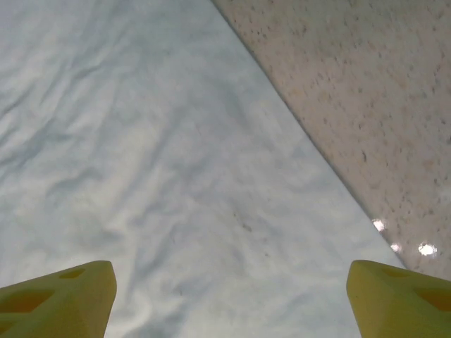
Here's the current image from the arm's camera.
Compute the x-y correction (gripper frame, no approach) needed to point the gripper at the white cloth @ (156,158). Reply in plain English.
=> Move the gripper 6.3 centimetres to the left and 2.3 centimetres down.
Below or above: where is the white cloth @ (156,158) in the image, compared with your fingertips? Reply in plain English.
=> The white cloth @ (156,158) appears above the fingertips in the image.
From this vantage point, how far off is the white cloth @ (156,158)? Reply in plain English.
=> It's roughly 24.0 centimetres from the lens.
